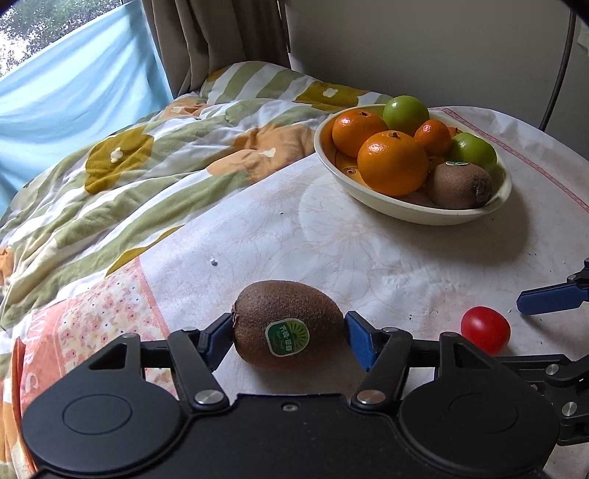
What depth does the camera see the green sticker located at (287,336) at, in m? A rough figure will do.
I'd estimate 0.12 metres.

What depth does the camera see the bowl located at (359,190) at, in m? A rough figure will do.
I'd estimate 0.19 metres.

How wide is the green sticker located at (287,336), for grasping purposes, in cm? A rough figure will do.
The green sticker located at (287,336): about 2 centimetres.

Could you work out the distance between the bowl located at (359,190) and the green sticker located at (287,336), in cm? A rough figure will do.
Close to 12 centimetres.

